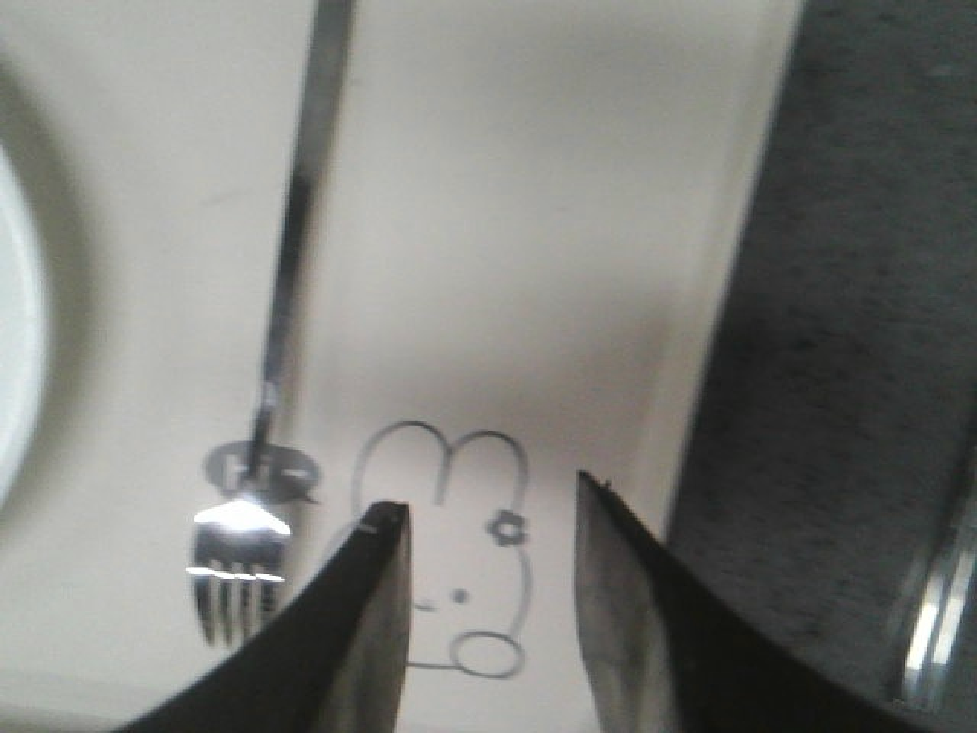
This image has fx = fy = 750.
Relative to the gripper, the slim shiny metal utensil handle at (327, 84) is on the left.
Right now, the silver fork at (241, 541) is 12.0 cm from the gripper tips.
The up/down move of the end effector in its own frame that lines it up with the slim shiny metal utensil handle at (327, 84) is 6.6 cm up.
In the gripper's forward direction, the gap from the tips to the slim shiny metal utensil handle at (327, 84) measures 11.4 cm.
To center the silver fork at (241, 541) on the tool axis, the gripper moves 7.1 cm left and 5.3 cm down.
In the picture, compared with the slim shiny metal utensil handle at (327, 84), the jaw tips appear lower.
